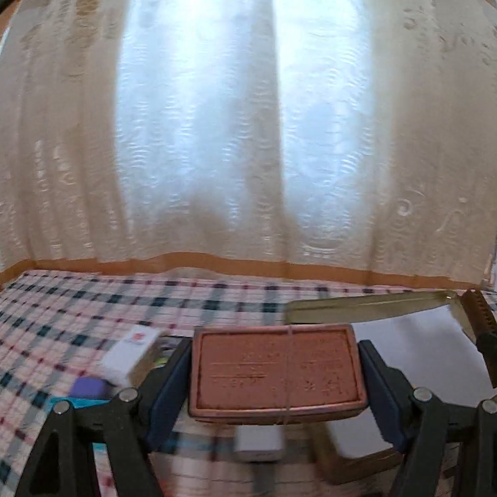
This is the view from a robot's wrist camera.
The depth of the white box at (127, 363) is 0.211m.
